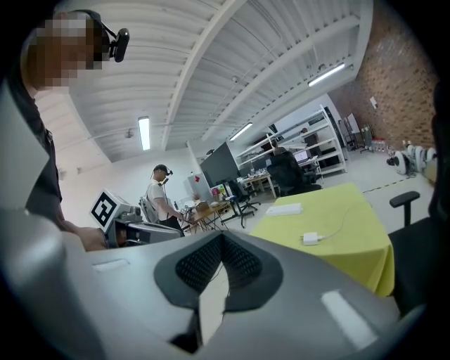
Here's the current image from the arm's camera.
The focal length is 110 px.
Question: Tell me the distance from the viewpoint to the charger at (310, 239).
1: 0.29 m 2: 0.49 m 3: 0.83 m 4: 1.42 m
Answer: 1

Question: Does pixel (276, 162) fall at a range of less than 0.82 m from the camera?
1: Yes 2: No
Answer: 2

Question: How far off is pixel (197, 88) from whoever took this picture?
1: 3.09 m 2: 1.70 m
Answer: 2

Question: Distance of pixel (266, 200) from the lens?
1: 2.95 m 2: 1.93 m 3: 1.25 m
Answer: 1

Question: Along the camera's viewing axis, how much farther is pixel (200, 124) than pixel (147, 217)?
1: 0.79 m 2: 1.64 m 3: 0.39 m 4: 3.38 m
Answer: 2

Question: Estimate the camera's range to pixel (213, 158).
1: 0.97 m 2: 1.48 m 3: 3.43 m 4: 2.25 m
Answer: 4

